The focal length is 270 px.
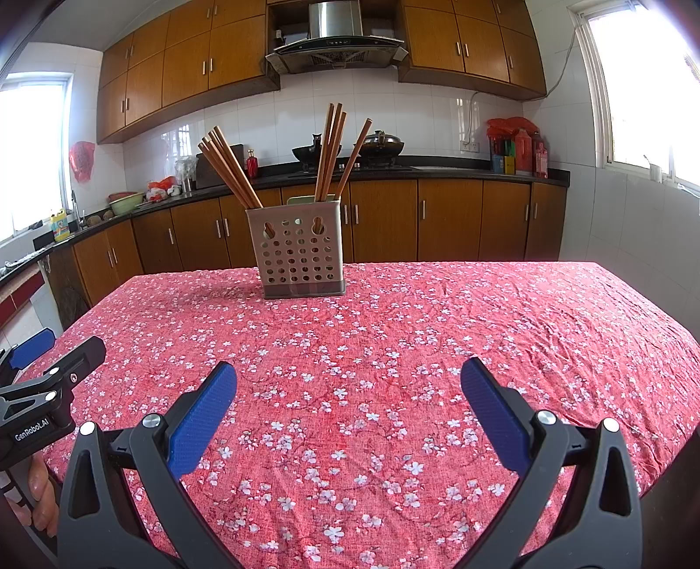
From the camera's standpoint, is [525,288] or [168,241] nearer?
[525,288]

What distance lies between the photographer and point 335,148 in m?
0.301

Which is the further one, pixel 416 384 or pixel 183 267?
pixel 183 267

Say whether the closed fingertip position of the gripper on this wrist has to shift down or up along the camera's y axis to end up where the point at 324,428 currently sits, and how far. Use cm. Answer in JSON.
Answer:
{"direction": "down", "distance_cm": 8.1}

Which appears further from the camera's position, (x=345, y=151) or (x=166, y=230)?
(x=345, y=151)

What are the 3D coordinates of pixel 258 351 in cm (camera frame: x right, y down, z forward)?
(-10.5, 7.7, 29.2)

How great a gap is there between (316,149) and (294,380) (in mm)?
1466

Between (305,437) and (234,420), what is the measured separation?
6.7cm

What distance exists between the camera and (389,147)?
1.468 m

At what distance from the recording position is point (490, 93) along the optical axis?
1.569 metres

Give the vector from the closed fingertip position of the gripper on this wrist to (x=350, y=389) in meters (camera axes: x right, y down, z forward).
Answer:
(0.000, 0.061, 0.109)

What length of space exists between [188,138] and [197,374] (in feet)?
7.368

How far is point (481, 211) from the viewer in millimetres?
1449

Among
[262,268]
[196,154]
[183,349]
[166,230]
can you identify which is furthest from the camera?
[196,154]

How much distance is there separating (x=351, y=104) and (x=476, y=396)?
2.071 metres

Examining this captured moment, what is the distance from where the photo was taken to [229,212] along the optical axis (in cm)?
141.6

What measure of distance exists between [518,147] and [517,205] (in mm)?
487

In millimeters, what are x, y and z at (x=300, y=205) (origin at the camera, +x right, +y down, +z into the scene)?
(-65, -104, 345)

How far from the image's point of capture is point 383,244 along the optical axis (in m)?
1.540

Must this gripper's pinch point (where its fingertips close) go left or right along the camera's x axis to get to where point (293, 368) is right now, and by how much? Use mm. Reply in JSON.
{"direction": "left", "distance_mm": 59}

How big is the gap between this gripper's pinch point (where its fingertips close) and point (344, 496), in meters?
0.108

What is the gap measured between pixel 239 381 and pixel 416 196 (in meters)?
1.393

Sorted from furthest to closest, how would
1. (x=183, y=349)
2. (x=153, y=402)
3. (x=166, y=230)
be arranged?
(x=166, y=230)
(x=183, y=349)
(x=153, y=402)

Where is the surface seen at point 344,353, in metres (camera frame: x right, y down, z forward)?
(-0.006, 0.074, 0.285)

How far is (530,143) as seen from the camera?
139.2 cm

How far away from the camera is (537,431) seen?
58mm

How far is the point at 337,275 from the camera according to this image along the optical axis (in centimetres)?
39.8
